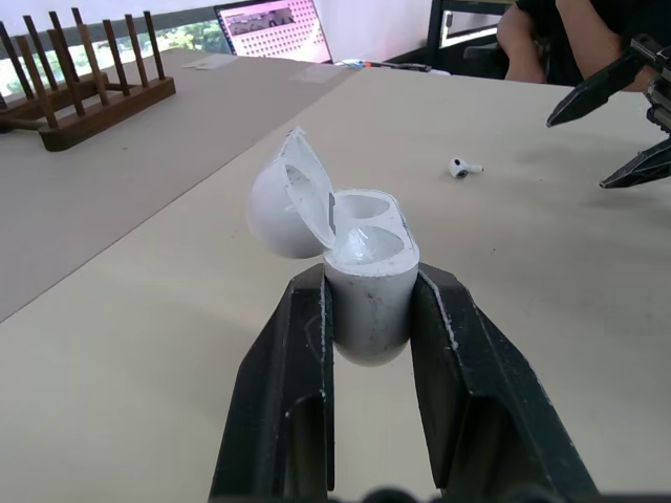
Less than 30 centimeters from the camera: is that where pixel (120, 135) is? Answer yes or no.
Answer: No.
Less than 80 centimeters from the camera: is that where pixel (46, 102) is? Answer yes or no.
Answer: Yes.
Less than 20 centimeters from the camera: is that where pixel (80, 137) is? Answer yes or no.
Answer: No.
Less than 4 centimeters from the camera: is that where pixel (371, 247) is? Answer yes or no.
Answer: No.
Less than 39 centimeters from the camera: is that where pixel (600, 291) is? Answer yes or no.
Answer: Yes.
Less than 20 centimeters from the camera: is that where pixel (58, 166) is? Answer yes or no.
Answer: No.
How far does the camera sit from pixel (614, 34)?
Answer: 78.0 centimeters.
